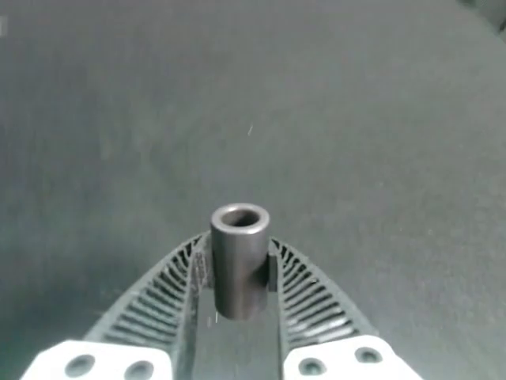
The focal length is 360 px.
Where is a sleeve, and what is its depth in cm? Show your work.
Pixel: (239, 273)
Opposite edges: (239, 203), (239, 319)
Size in the image = 319 − 203 = 116 px
Real size ≈ 4.2 cm
Depth = focal length × real size ÷ size in the image = 360 × 4.2 ÷ 116 = 13.0 cm
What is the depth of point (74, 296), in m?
0.171
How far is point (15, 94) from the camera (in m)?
0.214
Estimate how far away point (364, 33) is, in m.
0.333
